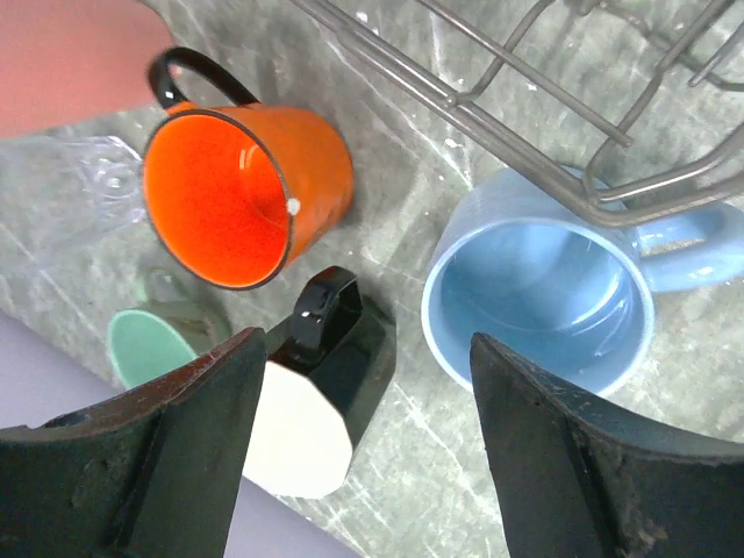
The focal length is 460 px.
<question>Advance the TCP 0.2m along its approach direction: would it remain short of the light-blue mug at column 556, row 285? Reply YES or NO.</question>
<answer>NO</answer>
<question>Along the gripper's pointing direction, would the orange mug at column 249, row 180 lie beyond a 0.066m advance? Reply YES or NO.</question>
<answer>YES</answer>
<question>Which side would I find the orange mug at column 249, row 180 on relative to my fingers, left or right?</question>
<answer>Left</answer>
<question>gripper axis vs the light-blue mug at column 556, row 285: inside 0.05m? Reply YES or NO.</question>
<answer>NO</answer>
